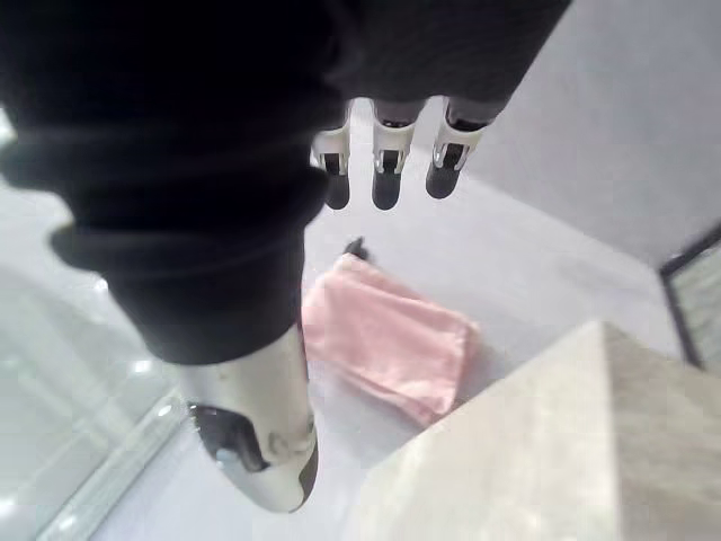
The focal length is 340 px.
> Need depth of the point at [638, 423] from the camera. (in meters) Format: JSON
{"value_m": 0.131}
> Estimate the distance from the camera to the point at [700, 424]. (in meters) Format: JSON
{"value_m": 0.136}
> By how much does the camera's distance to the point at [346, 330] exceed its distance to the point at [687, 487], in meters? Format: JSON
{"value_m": 0.554}
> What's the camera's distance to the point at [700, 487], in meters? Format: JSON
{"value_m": 0.116}
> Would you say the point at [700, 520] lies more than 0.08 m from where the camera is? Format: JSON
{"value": true}
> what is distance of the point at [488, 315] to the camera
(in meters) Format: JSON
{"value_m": 0.863}
